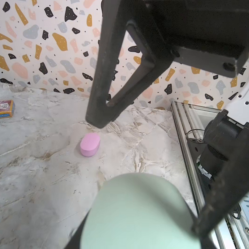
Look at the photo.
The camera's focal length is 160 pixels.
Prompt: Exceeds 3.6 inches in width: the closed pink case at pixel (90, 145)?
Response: No.

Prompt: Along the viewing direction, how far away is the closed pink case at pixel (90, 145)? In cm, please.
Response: 37.2 centimeters.

